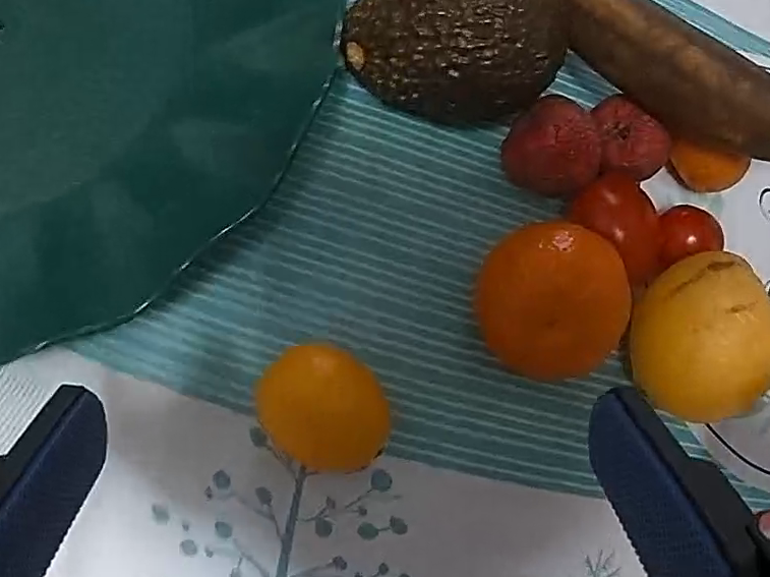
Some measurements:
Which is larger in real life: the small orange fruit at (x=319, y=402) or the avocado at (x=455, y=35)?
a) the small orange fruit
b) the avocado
b
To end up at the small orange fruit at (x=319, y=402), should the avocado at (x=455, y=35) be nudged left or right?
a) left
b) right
a
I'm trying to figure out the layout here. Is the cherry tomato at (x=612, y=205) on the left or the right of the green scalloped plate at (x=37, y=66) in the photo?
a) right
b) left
a
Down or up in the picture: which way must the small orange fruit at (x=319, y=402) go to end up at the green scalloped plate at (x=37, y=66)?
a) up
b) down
a
